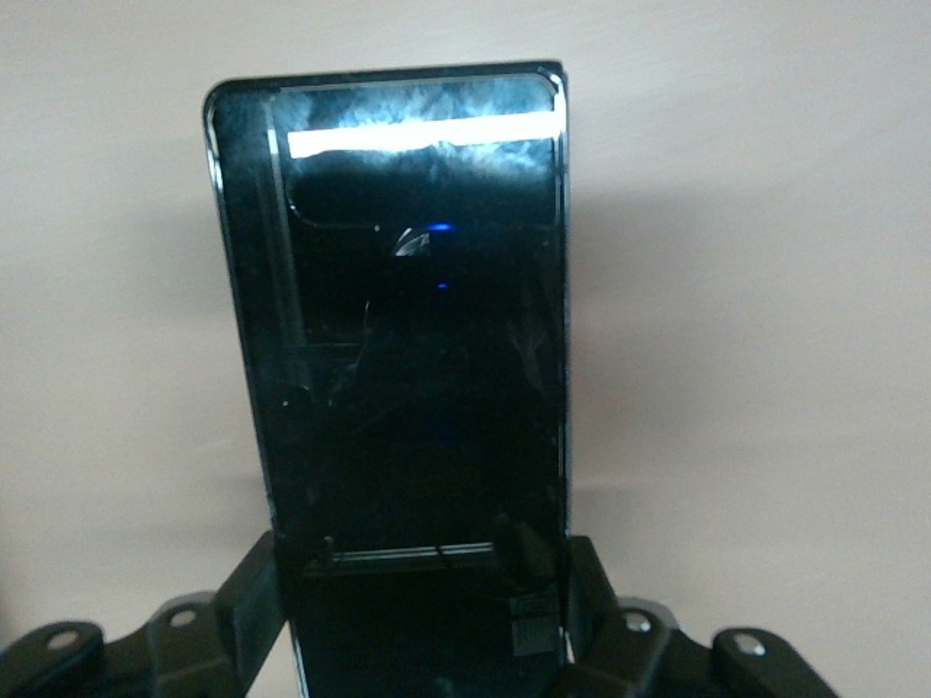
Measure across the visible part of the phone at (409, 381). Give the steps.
True size ≈ 6.8 cm
Edge pixels: (250, 386), (567, 378)
Apparent size = √((567 − 250)² + (386 − 378)²) = 317 px
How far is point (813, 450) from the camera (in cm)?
16.8
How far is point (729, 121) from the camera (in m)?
0.143
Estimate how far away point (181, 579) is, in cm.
18.9
